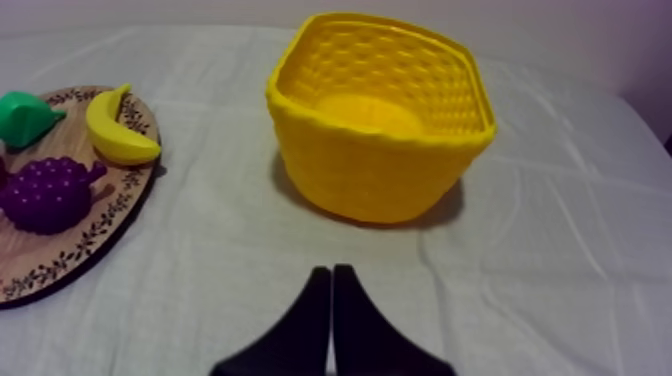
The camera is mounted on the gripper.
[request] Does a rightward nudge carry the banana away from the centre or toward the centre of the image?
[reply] toward the centre
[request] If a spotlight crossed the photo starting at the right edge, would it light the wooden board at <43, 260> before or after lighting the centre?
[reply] after
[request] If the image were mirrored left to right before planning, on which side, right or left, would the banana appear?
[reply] right
